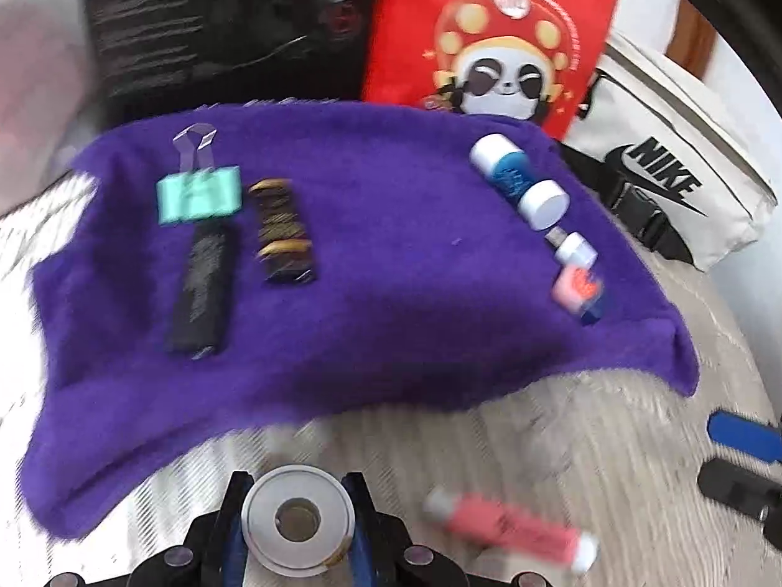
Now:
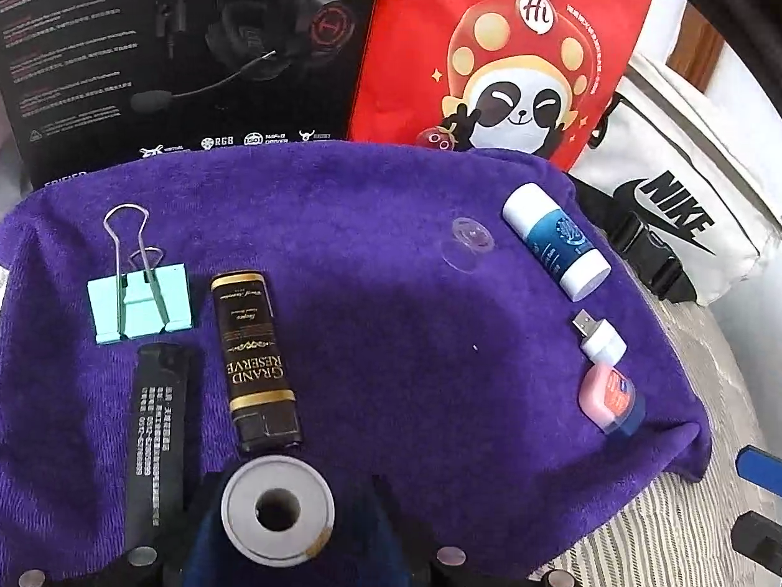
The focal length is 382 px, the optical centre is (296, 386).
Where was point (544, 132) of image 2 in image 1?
[531, 102]
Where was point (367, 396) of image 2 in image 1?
[365, 260]
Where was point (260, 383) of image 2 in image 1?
[284, 237]
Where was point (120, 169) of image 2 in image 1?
[184, 114]
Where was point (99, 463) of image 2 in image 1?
[155, 294]
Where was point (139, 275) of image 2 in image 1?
[198, 176]
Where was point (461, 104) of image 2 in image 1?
[452, 77]
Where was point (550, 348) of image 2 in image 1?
[525, 254]
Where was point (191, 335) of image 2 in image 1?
[234, 219]
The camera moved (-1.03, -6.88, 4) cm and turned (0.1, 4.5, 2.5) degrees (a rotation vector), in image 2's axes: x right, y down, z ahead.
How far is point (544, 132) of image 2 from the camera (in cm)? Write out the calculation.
Match in image 1: (531, 102)
Lens distortion: too large to triangulate
Estimated depth: about 20.5 cm
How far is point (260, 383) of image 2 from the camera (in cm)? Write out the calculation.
Match in image 1: (284, 237)
Lens distortion: small
With the camera's turn undone = (284, 237) rotated by (-0.1, -4.5, -2.5) degrees = (247, 238)
Disparity in y = 238 - 383 = -145 px
Pixels from centre = 238 - 386 = -148 px
Depth = (focal length * move down - pixels from centre * move ahead) / disparity = (382 * (-6.88) - (-148) * 4) / (-145) = (-2628.16 - (-592)) / (-145) = -2036.16 / (-145) = 14.0 cm
